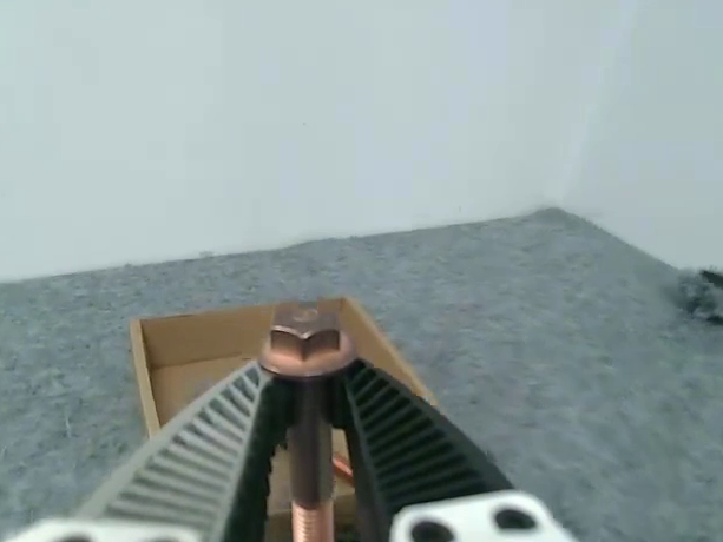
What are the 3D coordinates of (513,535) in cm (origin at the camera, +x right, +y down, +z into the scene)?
(1.9, 3.3, 6.7)

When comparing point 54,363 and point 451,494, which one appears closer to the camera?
point 451,494

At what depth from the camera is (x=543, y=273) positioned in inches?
22.45

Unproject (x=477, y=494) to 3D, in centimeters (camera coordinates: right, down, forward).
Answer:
(1.6, 3.2, 7.5)

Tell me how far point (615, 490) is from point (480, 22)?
0.435m

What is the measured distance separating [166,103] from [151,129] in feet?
0.076

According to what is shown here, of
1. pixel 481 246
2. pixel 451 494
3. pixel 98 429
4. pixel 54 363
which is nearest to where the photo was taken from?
pixel 451 494

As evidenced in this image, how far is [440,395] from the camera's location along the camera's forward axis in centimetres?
37.7

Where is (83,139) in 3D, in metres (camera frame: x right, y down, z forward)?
(-0.202, -0.095, 0.385)

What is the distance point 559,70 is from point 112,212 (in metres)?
0.519

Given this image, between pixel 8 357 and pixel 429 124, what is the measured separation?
0.430 meters

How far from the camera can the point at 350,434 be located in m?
0.098

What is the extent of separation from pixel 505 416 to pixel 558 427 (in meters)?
0.037

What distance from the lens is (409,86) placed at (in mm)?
526

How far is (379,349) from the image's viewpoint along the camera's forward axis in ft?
1.164

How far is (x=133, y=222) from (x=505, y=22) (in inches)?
16.32

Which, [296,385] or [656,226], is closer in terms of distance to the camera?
[296,385]

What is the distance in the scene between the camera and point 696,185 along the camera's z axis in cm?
60.3

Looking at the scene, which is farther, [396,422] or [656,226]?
[656,226]

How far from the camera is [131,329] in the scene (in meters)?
0.318

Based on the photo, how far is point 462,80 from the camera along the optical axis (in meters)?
0.561

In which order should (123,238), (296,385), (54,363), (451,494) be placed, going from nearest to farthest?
(451,494), (296,385), (54,363), (123,238)

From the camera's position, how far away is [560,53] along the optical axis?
62.4 cm
